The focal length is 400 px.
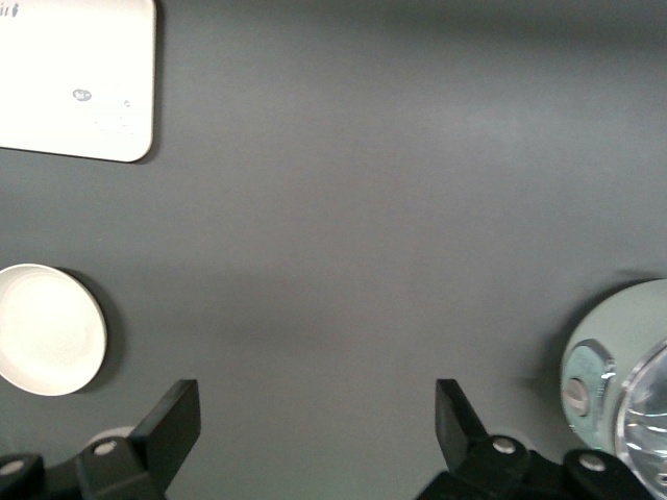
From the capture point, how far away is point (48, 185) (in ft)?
1.841

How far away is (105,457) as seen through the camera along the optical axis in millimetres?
103

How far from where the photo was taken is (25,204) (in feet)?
1.868

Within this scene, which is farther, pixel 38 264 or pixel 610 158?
pixel 38 264

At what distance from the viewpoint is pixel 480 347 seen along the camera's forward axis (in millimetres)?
543

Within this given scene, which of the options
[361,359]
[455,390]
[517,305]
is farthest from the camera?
[361,359]

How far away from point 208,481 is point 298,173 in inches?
19.52

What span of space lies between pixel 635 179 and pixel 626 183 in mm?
10

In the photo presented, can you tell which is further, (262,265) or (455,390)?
(262,265)

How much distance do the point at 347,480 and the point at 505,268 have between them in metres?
0.389

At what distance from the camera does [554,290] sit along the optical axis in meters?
0.519

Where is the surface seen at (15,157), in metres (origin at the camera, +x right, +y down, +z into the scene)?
(-0.449, -0.131, 0.558)

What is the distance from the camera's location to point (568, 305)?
0.521m

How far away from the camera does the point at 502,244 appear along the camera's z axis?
0.514 meters

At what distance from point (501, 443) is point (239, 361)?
1.709 ft

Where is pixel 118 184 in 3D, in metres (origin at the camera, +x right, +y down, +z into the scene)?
(-0.300, -0.092, 0.551)

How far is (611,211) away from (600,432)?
25.9 centimetres

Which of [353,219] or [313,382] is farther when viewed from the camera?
[313,382]

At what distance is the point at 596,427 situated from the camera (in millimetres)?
428

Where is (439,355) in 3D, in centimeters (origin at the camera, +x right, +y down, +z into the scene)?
(14.1, 14.3, 55.1)

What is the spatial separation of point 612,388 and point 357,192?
35.3 cm

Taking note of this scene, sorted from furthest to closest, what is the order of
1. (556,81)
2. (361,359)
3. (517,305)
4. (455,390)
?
(361,359) > (517,305) > (556,81) > (455,390)

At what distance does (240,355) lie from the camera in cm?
58.0
